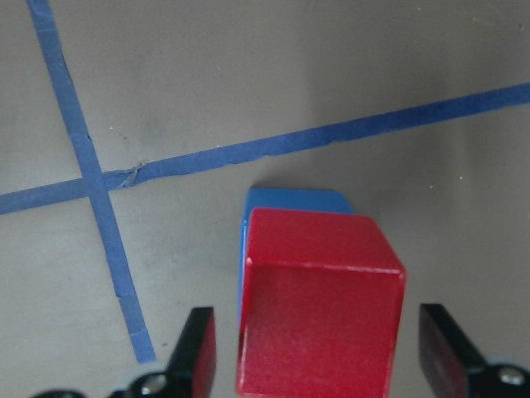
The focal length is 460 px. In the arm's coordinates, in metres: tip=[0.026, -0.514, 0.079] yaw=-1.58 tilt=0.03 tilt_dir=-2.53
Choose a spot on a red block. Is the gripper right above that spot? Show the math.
Red block: pixel (322, 298)
Where the gripper would land: (315, 325)
Offset right in the picture ≈ 0.001 m
Offset up in the picture ≈ 0.018 m
Picture right, in the arm's axes = (cos(yaw), sin(yaw)) = (cos(-1.58), sin(-1.58)) = (-0.009, -1.000)
Picture up, in the arm's axes = (-sin(yaw), cos(yaw)) = (1.000, -0.009)
Move = offset right · picture right + offset up · picture up = 0.001 · (-0.009, -1.000) + 0.018 · (1.000, -0.009) = (0.018, -0.001) m
Goal = tip + move = (0.026, -0.514) + (0.018, -0.001) = (0.044, -0.515) m
Length of the move = √(0.018² + (-0.001)²) = 0.018 m
Lined up (within 0.02 m)? 0.018 < 0.02, so yes
